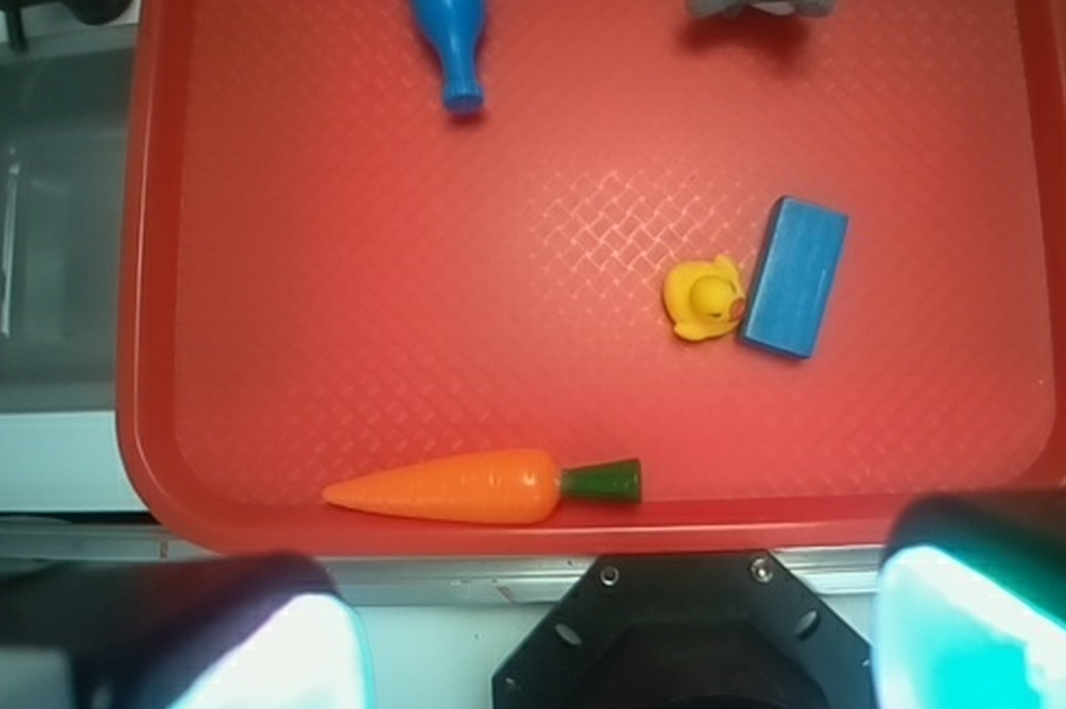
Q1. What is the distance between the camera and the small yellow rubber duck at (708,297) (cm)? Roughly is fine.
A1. 28 centimeters.

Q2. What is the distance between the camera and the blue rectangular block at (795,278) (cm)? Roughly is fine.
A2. 29 centimeters.

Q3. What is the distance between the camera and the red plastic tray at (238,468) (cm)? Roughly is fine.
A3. 29 centimeters.

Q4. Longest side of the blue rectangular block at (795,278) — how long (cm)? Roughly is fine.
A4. 6 centimeters.

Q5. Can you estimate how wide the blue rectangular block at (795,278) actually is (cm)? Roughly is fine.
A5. 3 centimeters.

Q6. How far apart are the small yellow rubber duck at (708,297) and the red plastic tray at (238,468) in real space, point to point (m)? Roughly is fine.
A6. 0.21 meters.

